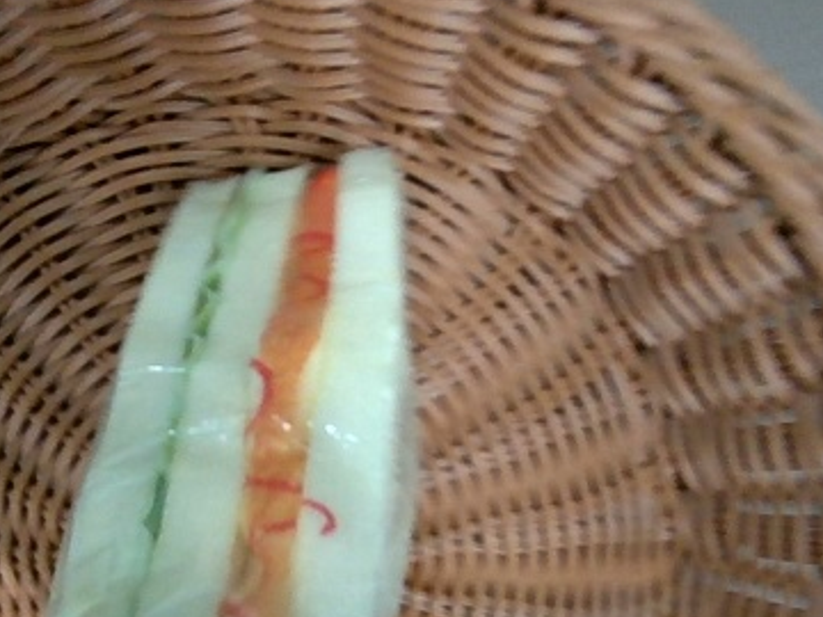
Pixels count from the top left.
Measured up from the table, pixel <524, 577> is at 1.5 cm.
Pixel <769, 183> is 5.5 cm above the table.
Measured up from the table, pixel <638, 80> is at 5.1 cm.
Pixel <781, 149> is 5.6 cm above the table.
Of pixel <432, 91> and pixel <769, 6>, pixel <432, 91> is higher.
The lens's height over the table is 22.4 cm.
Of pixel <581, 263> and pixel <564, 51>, pixel <581, 263> is lower.
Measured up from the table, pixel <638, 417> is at 1.6 cm.
